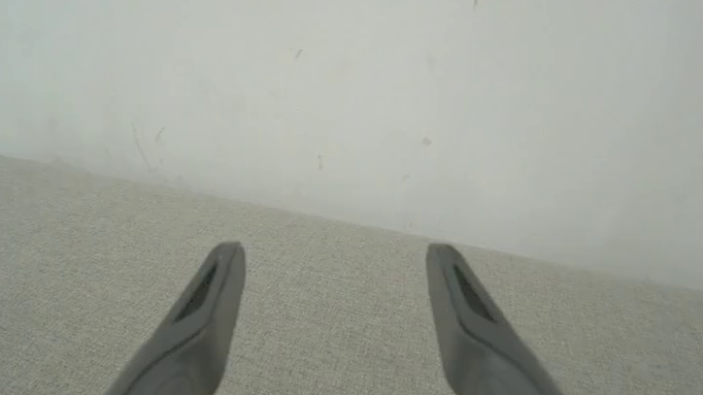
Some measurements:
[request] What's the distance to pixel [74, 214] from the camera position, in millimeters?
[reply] Approx. 423 millimeters
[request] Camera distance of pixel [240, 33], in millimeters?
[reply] Approx. 540 millimeters
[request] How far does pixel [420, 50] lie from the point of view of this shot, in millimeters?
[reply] Approx. 499 millimeters
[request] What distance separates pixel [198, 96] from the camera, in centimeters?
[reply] Approx. 59.6 centimeters
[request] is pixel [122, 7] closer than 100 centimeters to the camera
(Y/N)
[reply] Y
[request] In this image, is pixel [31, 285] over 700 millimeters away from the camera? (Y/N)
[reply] N
